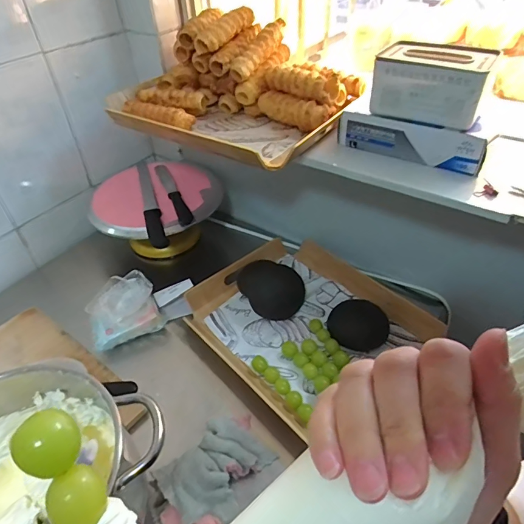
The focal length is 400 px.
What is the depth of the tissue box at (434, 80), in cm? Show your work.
Edge pixels: (372, 78), (483, 92)
Physical size across the view ~ 17.1 cm
Apparent size = sqrt((483 - 372)**2 + (92 - 78)**2) = 112 px
Distance = focal length * physical size / apparent size = 400 * 17.1 / 112 = 61.1 cm
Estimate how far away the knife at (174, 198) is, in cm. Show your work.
Edge pixels: (158, 164), (188, 224)
Physical size across the view ~ 15.1 cm
Apparent size = sqrt((188 - 158)**2 + (224 - 164)**2) = 67 px
Distance = focal length * physical size / apparent size = 400 * 15.1 / 67 = 90.1 cm
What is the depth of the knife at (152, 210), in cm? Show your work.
Edge pixels: (138, 163), (161, 249)
Physical size across the view ~ 19.2 cm
Apparent size = sqrt((161 - 138)**2 + (249 - 163)**2) = 89 px
Distance = focal length * physical size / apparent size = 400 * 19.2 / 89 = 86.3 cm
